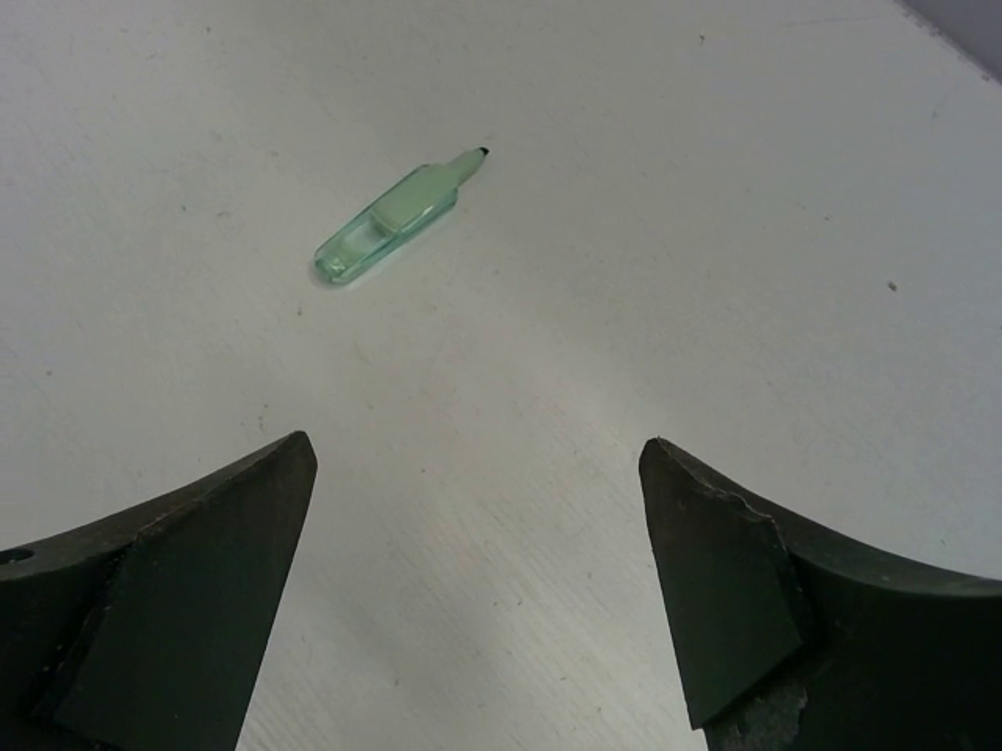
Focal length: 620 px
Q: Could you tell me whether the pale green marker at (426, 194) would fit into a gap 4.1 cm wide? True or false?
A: True.
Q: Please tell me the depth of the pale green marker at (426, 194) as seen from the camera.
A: That's 31 cm.
